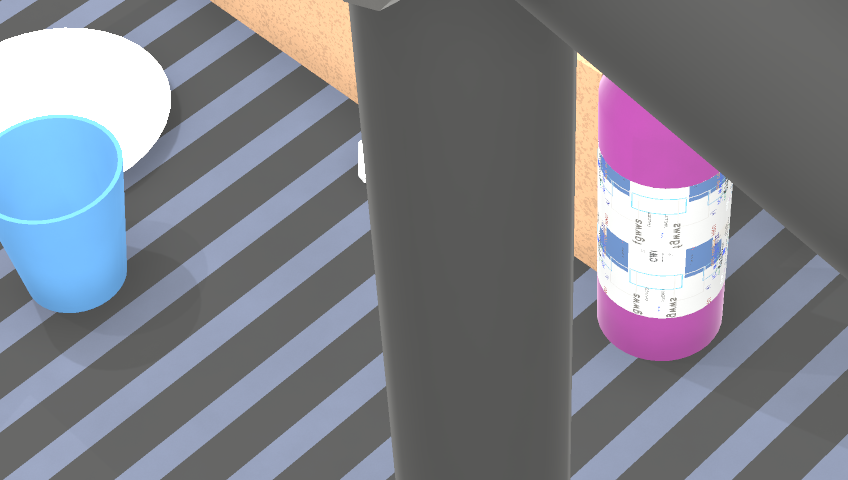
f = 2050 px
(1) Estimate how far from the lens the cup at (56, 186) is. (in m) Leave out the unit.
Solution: 1.28
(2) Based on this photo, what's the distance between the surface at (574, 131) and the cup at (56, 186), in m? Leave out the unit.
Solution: 0.70
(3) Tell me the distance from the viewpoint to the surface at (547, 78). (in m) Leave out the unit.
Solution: 0.59
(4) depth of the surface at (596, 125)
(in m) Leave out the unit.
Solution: 1.18
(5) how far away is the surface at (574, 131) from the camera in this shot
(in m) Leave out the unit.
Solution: 0.64
